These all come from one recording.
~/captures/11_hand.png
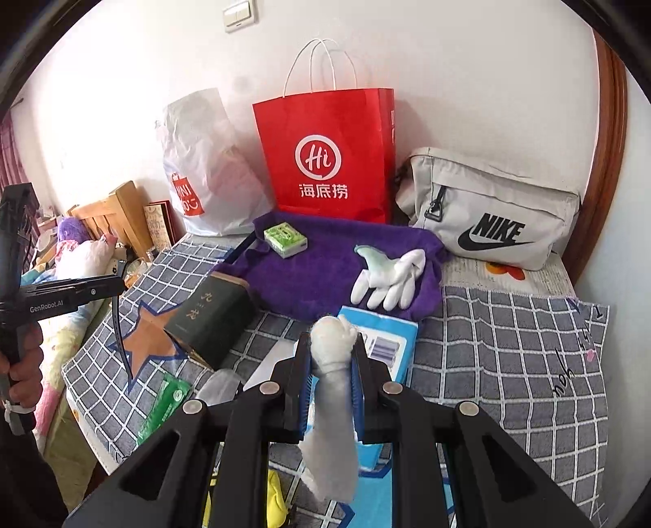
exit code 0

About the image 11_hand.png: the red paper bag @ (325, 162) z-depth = 40 centimeters.
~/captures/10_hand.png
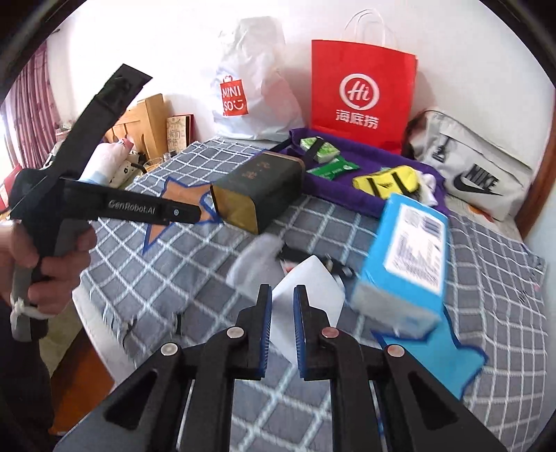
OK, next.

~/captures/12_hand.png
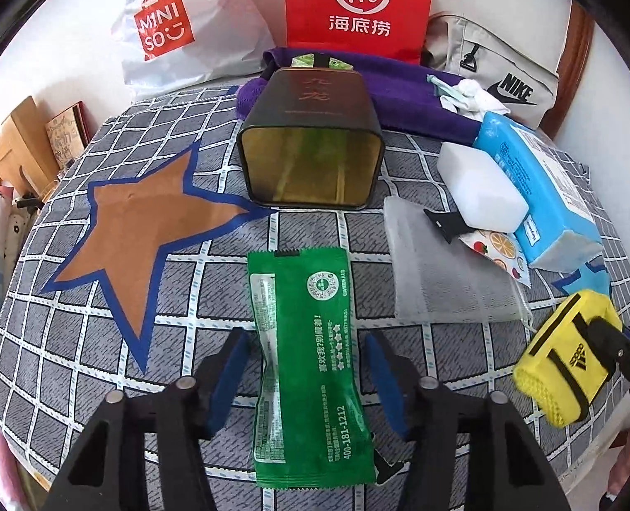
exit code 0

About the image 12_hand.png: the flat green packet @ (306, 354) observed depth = 11 centimeters.
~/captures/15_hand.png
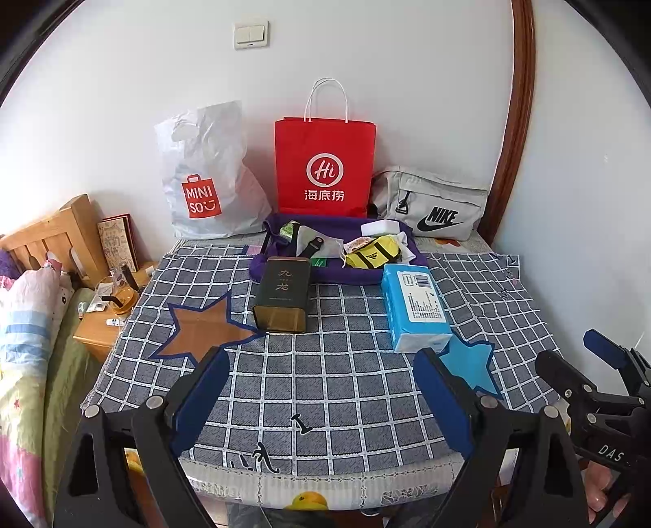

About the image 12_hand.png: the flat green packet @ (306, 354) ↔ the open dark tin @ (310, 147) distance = 11 centimeters.
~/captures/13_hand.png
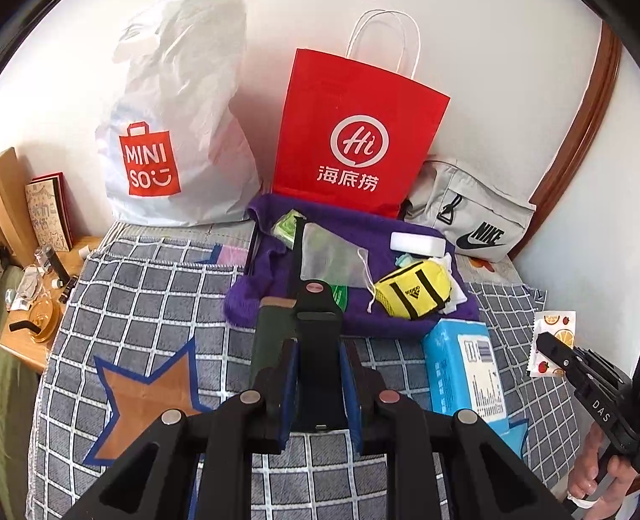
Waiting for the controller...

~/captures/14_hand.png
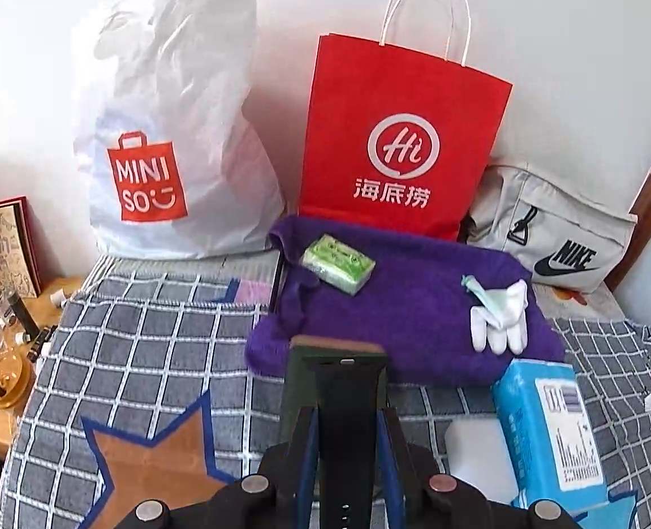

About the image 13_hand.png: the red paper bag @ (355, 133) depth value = 34 centimeters.
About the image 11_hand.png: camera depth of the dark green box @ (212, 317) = 29 centimeters.
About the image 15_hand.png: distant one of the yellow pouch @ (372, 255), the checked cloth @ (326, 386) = The yellow pouch.
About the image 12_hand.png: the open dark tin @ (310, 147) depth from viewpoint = 13 centimeters.
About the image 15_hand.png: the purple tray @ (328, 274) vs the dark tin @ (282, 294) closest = The dark tin.
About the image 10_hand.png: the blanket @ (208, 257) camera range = 25 centimeters.
